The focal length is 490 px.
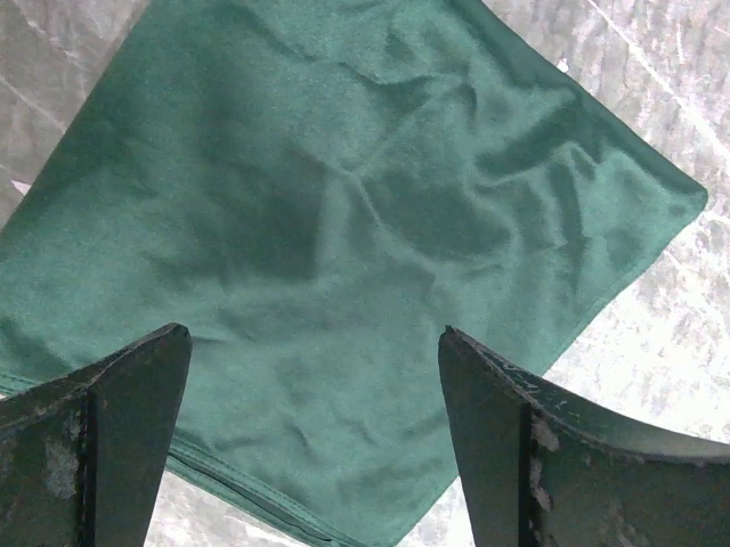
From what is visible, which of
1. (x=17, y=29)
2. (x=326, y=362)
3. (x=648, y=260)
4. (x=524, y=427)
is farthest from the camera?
(x=648, y=260)

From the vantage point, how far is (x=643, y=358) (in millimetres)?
273

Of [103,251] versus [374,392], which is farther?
[374,392]

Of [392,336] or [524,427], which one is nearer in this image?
[524,427]

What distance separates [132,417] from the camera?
0.343 ft

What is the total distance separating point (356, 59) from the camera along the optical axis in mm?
205

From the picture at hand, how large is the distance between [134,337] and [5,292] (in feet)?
0.184

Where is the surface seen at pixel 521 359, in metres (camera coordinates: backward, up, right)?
(-0.256, -0.044, 0.080)

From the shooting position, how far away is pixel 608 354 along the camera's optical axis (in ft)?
0.881

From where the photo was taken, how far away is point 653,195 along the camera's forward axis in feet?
0.814

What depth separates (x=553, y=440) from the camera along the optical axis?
7.5 centimetres

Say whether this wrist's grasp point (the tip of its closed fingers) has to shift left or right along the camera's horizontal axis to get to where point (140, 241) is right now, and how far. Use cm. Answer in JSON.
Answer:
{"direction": "left", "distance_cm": 8.0}

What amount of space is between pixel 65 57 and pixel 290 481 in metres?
0.217

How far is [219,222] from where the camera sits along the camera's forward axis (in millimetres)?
210

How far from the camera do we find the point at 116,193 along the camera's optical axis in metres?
0.198

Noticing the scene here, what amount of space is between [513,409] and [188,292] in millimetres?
164

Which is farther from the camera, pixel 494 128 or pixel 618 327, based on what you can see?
pixel 618 327

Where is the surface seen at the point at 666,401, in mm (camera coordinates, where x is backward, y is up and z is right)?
(-284, -72, 168)

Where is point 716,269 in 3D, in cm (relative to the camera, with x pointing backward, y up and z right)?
(-26.7, 0.2, 18.3)

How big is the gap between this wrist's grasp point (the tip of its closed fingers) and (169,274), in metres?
0.096

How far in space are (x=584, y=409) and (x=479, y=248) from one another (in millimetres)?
154

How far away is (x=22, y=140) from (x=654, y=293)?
30.3 centimetres

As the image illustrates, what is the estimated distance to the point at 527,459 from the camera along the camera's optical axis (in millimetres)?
84

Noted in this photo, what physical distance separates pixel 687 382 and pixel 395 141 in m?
0.214

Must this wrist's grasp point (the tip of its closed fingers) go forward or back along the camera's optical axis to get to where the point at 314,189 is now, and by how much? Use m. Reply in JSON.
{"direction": "forward", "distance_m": 0.066}

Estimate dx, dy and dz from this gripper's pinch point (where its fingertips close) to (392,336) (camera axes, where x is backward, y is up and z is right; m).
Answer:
(-0.091, -0.012, 0.029)

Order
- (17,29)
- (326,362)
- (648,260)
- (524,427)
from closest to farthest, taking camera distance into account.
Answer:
(524,427) < (17,29) < (326,362) < (648,260)
